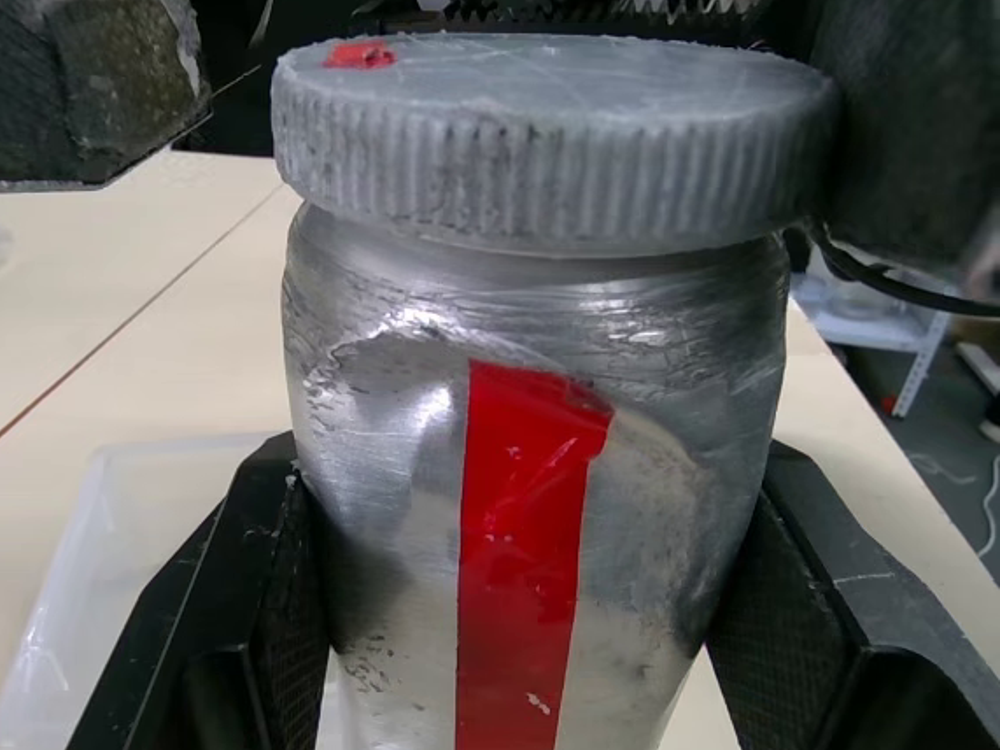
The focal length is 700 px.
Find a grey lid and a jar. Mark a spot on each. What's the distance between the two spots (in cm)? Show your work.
Grey lid: at (547, 128), depth ≈ 5.0 cm
Jar: at (529, 540), depth ≈ 6.2 cm
Difference across the image ≈ 3.3 cm
Depth difference = 6.2 − 5.0 = 1.2 cm
Straight-line distance = √(difference across the image² + depth difference²) = √(3.3² + 1.2²) = 3.5 cm
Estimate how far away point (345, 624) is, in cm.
7.8
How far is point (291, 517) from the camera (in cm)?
7.2
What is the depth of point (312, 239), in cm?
6.3
